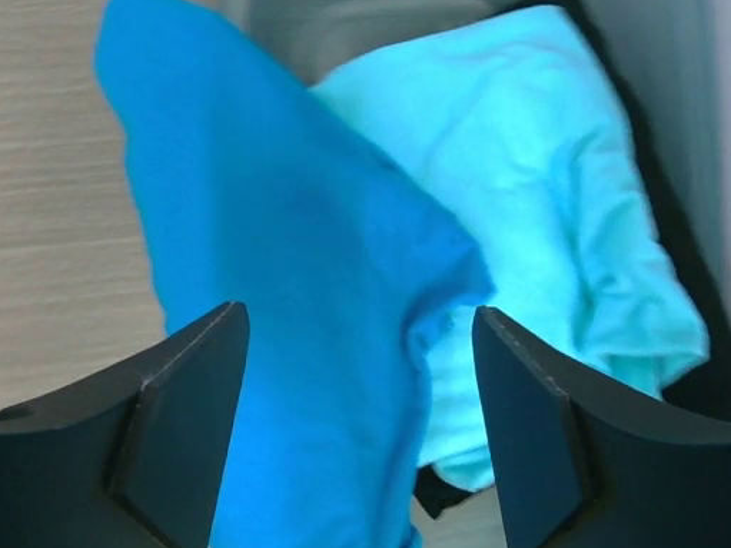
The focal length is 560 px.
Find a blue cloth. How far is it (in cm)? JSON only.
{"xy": [271, 208], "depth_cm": 24.1}
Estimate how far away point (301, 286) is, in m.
0.244
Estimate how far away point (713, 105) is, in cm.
29.7
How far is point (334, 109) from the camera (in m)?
0.284
